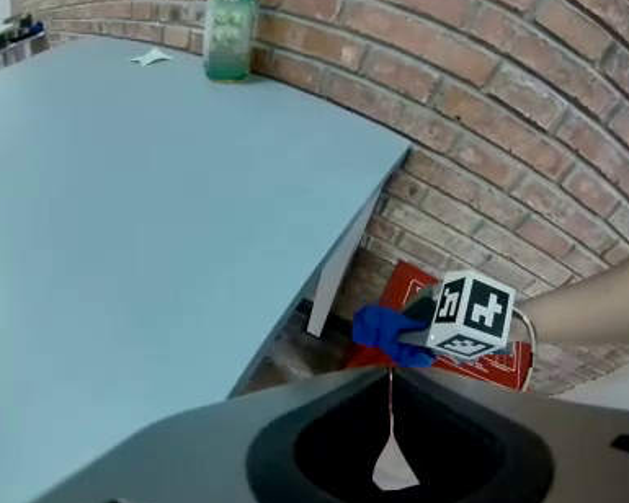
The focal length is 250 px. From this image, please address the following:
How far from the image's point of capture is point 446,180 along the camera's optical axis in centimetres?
37.6

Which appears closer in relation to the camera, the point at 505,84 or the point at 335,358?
the point at 505,84

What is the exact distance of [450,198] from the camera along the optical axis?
1.292ft

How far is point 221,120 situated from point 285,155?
0.11 metres

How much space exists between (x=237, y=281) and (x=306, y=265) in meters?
0.05

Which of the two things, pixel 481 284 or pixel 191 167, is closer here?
pixel 481 284

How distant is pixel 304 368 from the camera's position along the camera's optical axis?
0.86 metres

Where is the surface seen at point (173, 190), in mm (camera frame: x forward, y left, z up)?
(216, 125, 52)

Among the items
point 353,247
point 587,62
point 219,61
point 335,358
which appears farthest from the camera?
point 335,358

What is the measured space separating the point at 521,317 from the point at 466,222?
0.798ft

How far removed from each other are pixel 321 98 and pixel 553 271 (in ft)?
1.89

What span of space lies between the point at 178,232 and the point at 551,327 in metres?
0.37

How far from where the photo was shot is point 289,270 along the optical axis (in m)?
0.18

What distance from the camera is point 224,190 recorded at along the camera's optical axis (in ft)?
0.73

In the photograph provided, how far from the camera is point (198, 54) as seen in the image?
47.0 centimetres

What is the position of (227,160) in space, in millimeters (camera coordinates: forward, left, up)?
(252, 91, 90)

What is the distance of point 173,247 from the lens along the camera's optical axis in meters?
0.18

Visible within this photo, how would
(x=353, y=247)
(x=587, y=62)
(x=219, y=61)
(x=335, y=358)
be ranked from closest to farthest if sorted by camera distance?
(x=587, y=62) → (x=219, y=61) → (x=353, y=247) → (x=335, y=358)

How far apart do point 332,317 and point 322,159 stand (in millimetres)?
724

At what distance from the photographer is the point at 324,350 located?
2.977 feet

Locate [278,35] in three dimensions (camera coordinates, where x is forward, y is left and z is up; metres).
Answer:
(0.373, 0.090, 0.379)

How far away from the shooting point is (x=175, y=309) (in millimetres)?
152

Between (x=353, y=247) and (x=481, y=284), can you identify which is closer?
(x=481, y=284)
